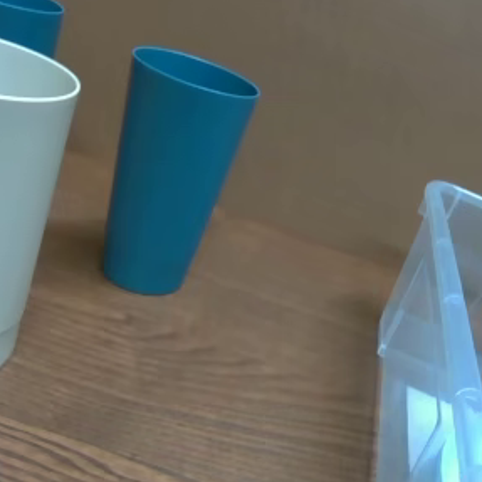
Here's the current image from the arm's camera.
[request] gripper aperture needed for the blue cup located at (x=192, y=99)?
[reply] 7.2 centimeters.
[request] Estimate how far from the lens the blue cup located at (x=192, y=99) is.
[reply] 33.7 centimeters.
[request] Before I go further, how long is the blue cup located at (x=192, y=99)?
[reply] 17.8 centimeters.
